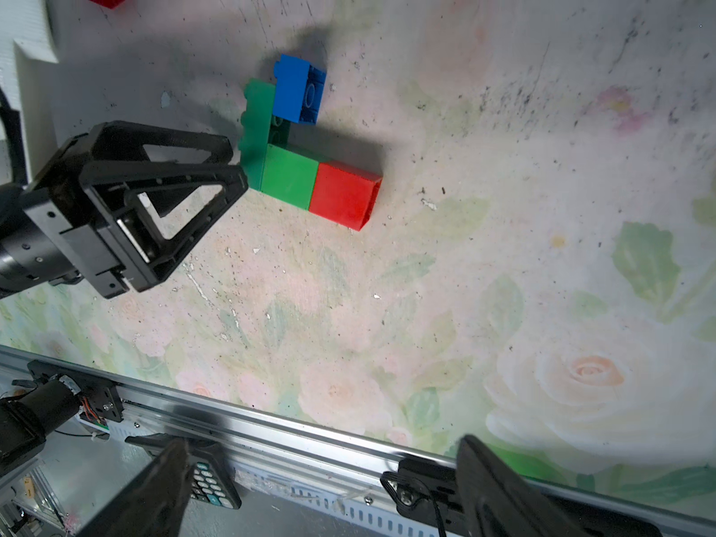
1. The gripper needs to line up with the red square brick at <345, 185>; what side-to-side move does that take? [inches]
right: 0.7
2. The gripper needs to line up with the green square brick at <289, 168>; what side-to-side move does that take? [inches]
left: 0.8
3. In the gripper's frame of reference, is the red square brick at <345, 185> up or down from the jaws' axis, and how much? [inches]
up: 2.0
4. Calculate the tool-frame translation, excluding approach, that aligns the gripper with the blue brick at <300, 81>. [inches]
left: 0.4; up: 4.2
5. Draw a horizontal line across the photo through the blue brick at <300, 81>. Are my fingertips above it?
no
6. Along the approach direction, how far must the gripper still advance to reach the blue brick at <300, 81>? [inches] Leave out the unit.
6.0
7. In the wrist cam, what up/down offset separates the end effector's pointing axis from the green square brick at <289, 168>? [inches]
up: 2.3
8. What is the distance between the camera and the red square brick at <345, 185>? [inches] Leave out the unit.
7.7
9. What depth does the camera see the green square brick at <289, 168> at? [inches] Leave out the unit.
8.1
